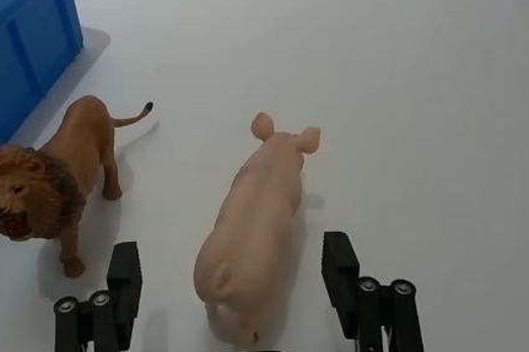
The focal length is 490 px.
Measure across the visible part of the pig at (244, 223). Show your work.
Actual size ≈ 2.8 cm
Edges: (219, 214), (288, 239)
Size in the image = sqrt((288 - 219)^2 + (239 - 214)^2) = 73 px
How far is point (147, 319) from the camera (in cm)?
19.6
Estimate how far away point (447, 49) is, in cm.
31.7
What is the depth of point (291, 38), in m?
0.334
